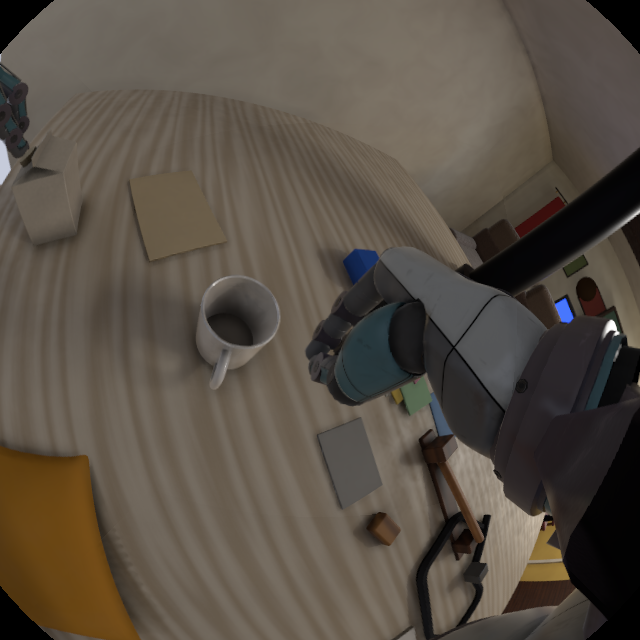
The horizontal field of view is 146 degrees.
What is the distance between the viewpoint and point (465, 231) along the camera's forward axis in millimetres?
4226

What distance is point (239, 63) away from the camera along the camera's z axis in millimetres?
868

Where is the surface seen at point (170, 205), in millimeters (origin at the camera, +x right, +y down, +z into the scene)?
(-269, -206, 363)

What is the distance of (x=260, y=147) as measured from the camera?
0.598 meters

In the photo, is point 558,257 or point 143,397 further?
point 558,257

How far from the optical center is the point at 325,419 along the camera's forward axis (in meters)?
0.359

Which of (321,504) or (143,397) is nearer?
(143,397)

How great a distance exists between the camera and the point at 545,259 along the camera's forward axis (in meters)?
0.591

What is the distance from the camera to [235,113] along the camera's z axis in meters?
0.639

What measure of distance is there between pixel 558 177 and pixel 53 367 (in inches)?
221.83

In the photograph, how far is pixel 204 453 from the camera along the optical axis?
25.3 centimetres

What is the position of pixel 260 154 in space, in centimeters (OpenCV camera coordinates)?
(-16.6, -46.0, 58.0)

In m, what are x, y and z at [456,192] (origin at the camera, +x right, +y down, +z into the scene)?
(1.986, -1.856, 2.949)

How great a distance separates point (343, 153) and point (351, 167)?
4.50 inches

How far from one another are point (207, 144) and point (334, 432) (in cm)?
71.2

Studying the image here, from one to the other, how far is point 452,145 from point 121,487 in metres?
3.280

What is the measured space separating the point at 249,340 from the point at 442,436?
424 millimetres

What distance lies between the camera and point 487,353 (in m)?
0.062

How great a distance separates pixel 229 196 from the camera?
17.80 inches

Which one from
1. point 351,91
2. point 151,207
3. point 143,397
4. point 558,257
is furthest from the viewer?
point 351,91

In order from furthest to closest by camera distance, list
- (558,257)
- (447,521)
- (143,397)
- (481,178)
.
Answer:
(481,178) > (558,257) > (447,521) > (143,397)

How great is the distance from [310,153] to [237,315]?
0.686 meters

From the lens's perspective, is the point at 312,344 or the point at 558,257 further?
the point at 558,257
